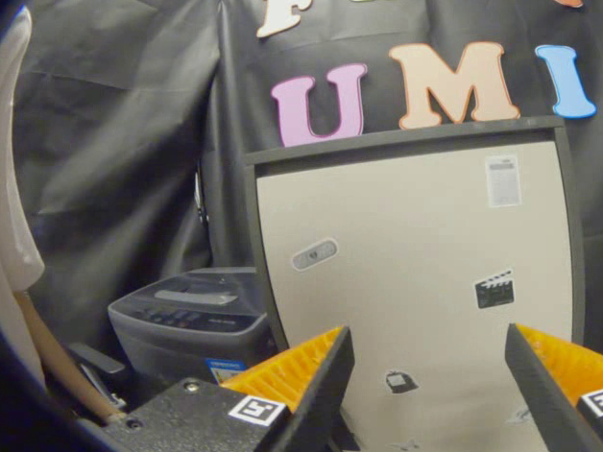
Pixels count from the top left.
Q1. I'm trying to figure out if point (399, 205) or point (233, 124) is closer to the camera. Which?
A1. Measured from the camera, the closer of point (399, 205) and point (233, 124) is point (399, 205).

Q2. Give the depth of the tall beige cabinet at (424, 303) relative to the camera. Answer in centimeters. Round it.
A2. The tall beige cabinet at (424, 303) lies at roughly 25 cm from the camera.

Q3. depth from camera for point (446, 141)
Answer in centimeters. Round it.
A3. Point (446, 141) appears at a camera distance of 23 cm.

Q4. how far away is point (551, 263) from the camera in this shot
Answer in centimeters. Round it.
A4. Point (551, 263) lies at roughly 21 cm from the camera.

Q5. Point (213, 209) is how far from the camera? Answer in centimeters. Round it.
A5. The image puts point (213, 209) at a depth of 90 cm.

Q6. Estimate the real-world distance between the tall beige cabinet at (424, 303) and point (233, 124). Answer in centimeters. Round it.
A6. The distance of the tall beige cabinet at (424, 303) from point (233, 124) is about 80 cm.

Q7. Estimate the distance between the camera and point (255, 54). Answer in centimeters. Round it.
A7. Point (255, 54) sits 85 cm from the camera.

